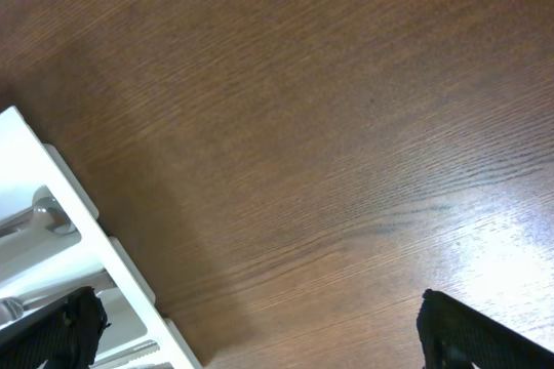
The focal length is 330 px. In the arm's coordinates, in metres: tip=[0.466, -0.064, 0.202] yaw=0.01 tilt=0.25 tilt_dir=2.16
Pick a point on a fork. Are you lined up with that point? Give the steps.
Fork: pixel (5, 311)
Where the gripper would land: (292, 172)
Gap right in the image: about -0.290 m
Gap up in the image: about -0.150 m
Image right, in the arm's axes = (cos(yaw), sin(yaw)) = (cos(0.01), sin(0.01)) = (1.000, 0.010)
Image up, in the arm's axes = (-sin(yaw), cos(yaw)) = (-0.010, 1.000)
Move = gap right * image right + gap up * image up = -0.290 * (1.000, 0.010) + (-0.150) * (-0.010, 1.000) = (-0.288, -0.153) m
Goal = tip + move = (0.466, -0.064) + (-0.288, -0.153) = (0.178, -0.217) m
Length of the move = sqrt((-0.288)^2 + (-0.153)^2) = 0.326 m
Lined up (within 0.02 m)? 0.326 >= 0.02, so no
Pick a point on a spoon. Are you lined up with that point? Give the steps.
Spoon: pixel (46, 215)
Where the gripper would land: (292, 172)
Gap right in the image: about -0.235 m
Gap up in the image: about -0.047 m
Image right, in the arm's axes = (cos(yaw), sin(yaw)) = (cos(0.01), sin(0.01)) = (1.000, 0.010)
Image up, in the arm's axes = (-sin(yaw), cos(yaw)) = (-0.010, 1.000)
Move = gap right * image right + gap up * image up = -0.235 * (1.000, 0.010) + (-0.047) * (-0.010, 1.000) = (-0.235, -0.049) m
Goal = tip + move = (0.466, -0.064) + (-0.235, -0.049) = (0.231, -0.113) m
Length of the move = sqrt((-0.235)^2 + (-0.049)^2) = 0.240 m
Lined up (within 0.02 m)? 0.240 >= 0.02, so no
